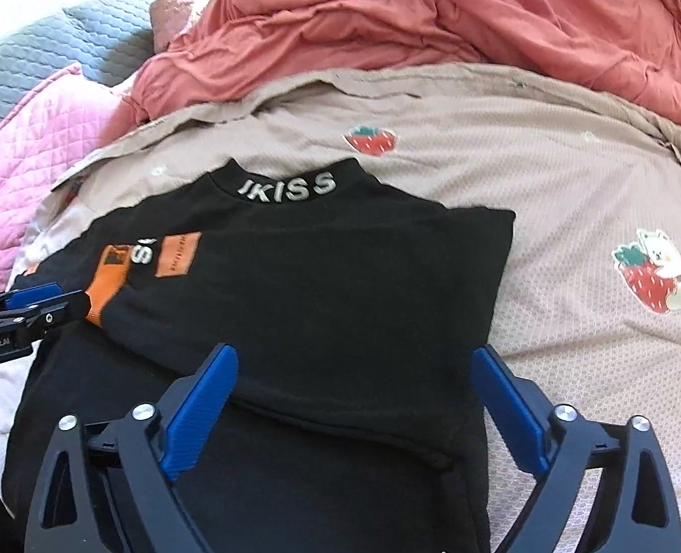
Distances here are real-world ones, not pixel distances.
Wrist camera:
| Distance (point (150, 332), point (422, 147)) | 28.7 cm. |
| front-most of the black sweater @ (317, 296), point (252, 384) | Point (252, 384). |
